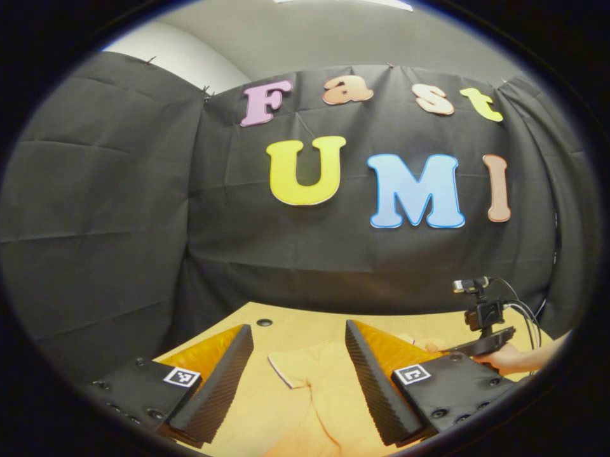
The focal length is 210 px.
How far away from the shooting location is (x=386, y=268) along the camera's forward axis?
707 millimetres

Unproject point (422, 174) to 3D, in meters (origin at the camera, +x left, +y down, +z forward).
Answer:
(-0.482, -0.252, 0.709)

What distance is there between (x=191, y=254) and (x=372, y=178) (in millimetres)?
1017

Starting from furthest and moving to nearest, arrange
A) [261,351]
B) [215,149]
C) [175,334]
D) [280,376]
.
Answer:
[215,149], [175,334], [261,351], [280,376]

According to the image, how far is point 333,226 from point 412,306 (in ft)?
1.626

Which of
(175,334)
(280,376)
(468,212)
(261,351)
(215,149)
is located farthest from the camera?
(215,149)

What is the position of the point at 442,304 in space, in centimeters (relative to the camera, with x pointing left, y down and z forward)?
(-57.0, 35.1, 63.9)

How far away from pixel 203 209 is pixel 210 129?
26.46 inches

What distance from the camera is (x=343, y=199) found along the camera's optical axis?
80.4 centimetres

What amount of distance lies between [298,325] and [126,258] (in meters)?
0.830

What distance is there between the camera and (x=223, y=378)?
0.233 ft

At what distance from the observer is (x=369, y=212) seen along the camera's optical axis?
769 millimetres

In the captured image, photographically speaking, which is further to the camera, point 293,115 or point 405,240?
point 293,115

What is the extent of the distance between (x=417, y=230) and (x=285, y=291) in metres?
0.604

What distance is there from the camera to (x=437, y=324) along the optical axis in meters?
0.542

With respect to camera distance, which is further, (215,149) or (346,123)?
(215,149)

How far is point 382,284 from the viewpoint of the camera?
2.319 ft

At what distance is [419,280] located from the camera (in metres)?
0.670

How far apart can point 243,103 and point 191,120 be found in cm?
41.4

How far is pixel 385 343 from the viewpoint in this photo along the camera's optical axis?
0.103m

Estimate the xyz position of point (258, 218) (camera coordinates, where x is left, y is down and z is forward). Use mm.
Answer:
(213, -52, 910)

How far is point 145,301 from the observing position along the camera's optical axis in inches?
27.26
